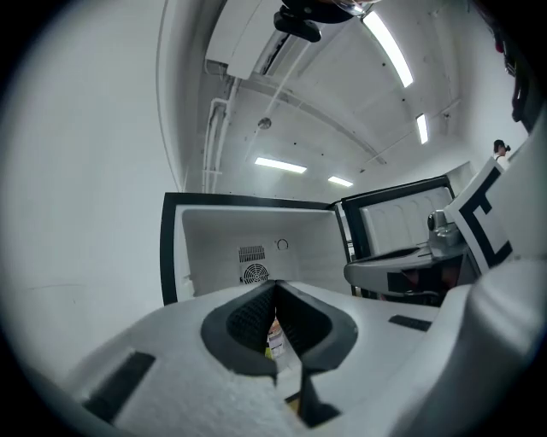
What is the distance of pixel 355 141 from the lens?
313.7 centimetres

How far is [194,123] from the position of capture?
2151 millimetres

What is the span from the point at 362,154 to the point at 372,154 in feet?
1.212

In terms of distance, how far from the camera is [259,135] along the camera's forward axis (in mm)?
2915

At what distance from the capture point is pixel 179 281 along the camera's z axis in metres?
0.159

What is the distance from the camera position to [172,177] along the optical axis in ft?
5.013

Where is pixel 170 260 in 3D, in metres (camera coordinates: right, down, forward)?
(-0.158, 0.067, 0.162)

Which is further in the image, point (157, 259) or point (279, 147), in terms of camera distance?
point (279, 147)

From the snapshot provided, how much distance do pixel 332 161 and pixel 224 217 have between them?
4857mm

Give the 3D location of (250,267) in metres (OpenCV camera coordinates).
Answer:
(-0.074, 0.164, 0.402)

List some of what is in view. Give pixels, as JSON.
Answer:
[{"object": "bottle", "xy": [276, 334]}]

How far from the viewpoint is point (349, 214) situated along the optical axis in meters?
0.314

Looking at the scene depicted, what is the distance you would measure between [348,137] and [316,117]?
1.277 m

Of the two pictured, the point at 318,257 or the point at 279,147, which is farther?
the point at 279,147

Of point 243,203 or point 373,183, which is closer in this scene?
point 243,203

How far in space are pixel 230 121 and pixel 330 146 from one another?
112.38 inches

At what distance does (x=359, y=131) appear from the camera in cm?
261.9

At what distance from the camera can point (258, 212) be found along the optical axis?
258 mm
